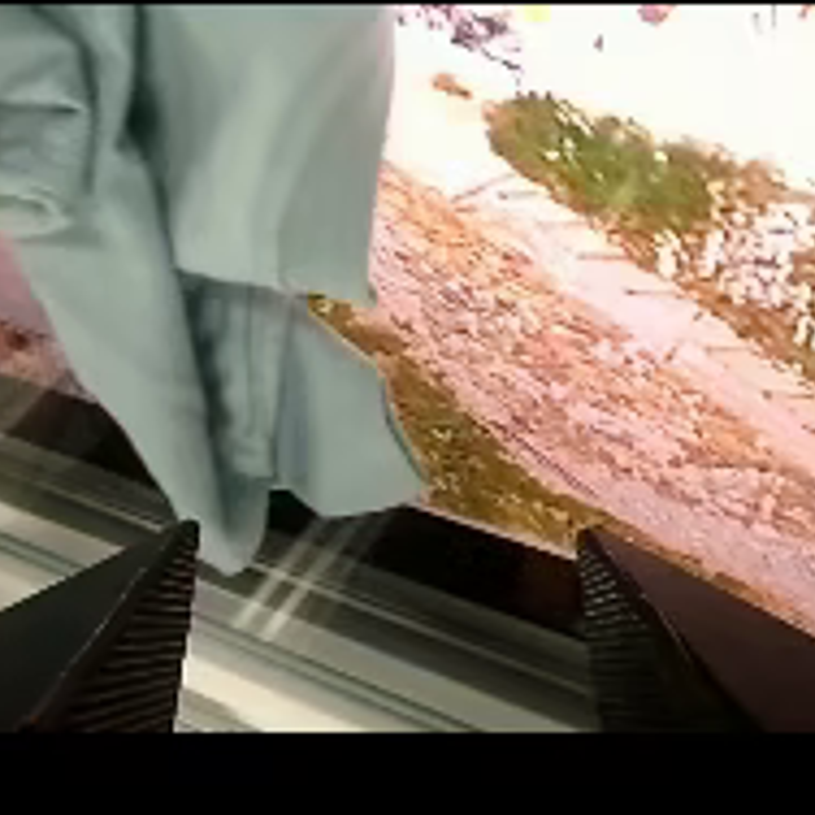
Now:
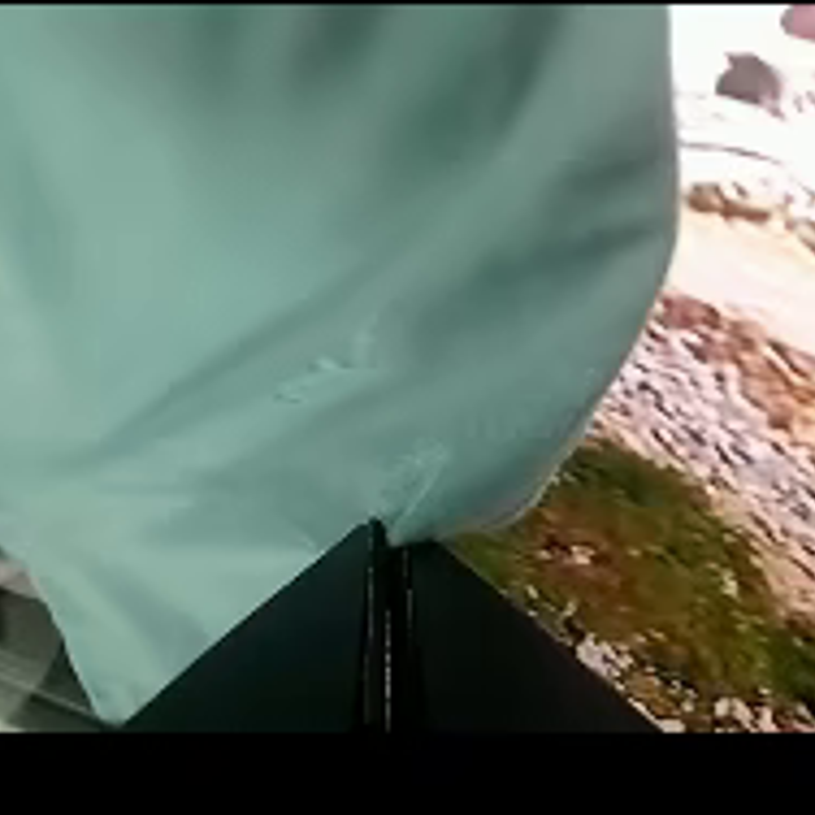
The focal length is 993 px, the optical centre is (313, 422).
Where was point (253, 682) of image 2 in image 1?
on the gripper
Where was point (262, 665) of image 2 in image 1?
on the gripper
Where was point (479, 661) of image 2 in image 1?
on the gripper
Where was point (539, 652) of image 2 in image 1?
on the gripper
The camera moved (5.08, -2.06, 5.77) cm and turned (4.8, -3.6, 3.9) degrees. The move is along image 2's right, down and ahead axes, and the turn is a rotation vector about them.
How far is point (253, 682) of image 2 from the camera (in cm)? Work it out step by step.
Match in image 1: it moves with the camera, so can't triangulate
Depth ≈ 11.2 cm
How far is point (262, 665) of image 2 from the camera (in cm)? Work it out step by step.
Match in image 1: it moves with the camera, so can't triangulate
Depth ≈ 11.6 cm
